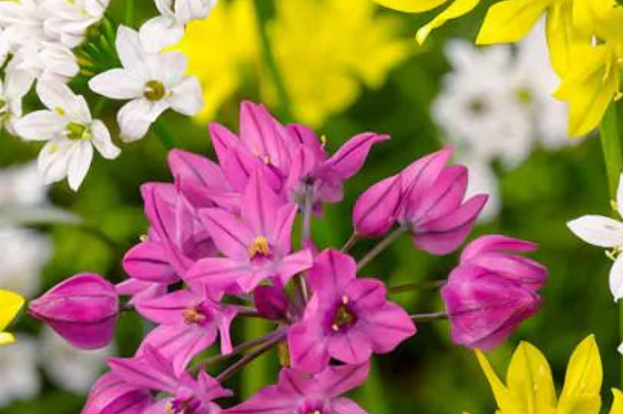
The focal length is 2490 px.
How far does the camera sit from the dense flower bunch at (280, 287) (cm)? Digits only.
31

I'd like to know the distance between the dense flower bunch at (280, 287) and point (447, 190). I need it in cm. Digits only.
3

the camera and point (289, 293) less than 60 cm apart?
yes

